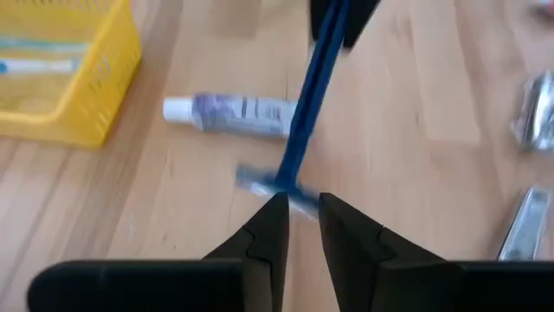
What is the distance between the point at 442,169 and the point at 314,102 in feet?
0.428

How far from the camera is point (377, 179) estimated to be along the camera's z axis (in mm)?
191

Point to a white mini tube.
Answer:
[230, 113]

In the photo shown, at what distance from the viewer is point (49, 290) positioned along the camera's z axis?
0.035m

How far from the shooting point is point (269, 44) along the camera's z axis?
0.782ft

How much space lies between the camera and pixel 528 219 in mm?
173

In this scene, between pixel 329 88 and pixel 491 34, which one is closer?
pixel 329 88

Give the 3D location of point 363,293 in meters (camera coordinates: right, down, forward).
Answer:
(0.019, 0.031, 0.065)

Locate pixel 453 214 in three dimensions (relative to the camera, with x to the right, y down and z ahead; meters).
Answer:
(0.114, 0.037, 0.183)

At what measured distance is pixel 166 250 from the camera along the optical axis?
169mm

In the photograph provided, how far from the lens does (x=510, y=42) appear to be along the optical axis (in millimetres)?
248

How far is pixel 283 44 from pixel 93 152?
6.61 inches

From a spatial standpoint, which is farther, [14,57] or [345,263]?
[14,57]

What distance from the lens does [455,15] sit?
261 millimetres

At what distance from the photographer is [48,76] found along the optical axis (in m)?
0.192

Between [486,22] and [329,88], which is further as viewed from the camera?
[486,22]

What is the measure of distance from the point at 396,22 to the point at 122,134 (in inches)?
9.80

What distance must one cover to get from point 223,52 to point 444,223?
0.208 metres
